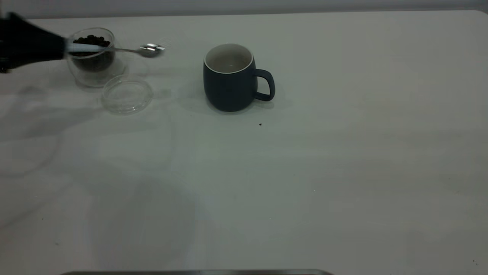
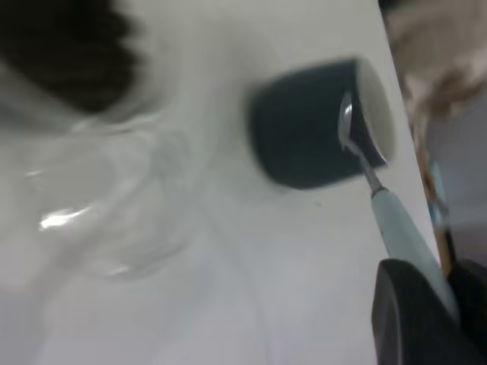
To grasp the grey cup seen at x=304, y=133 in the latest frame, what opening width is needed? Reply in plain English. The grey cup seen at x=304, y=133 in the latest frame: about 4.4 in.
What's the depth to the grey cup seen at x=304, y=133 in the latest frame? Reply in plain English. Approximately 13.0 in.
